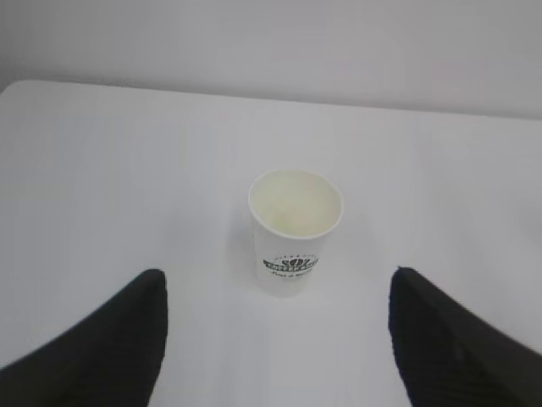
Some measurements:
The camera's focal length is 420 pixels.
Comparing how far pixel (216, 21) and pixel (384, 232) are from the camera, the nearer is pixel (384, 232).
In this image, the depth of pixel (176, 156) is roughly 23 in.
The camera's distance to pixel (22, 199) comes out to 20 in.
Measured from the camera, pixel (145, 90) sits behind pixel (151, 245) by 9 in.
From the look of it, pixel (318, 289) is 18 in from the camera.
Taking depth into account, pixel (151, 245) and pixel (176, 156) are 6 in apart.
